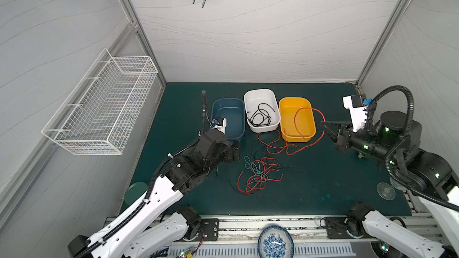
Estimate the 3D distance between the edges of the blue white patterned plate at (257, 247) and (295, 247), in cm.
12.4
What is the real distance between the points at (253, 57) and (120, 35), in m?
0.614
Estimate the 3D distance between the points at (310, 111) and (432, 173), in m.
0.644
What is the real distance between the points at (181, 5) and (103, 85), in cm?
46.4
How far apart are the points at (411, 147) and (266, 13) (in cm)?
76.1
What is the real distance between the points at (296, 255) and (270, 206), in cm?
17.5
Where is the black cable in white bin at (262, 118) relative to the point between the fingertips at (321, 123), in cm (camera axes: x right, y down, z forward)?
-15.7, 2.1, 46.1
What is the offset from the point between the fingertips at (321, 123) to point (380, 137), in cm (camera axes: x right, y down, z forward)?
7.5, 1.4, -16.4
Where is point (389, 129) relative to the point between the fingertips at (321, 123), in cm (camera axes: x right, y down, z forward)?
7.7, -0.6, -18.9
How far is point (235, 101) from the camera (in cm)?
107.1
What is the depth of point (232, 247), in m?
0.719
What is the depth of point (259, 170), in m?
0.888
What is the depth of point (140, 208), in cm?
43.8
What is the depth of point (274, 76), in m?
1.226
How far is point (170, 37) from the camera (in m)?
1.020
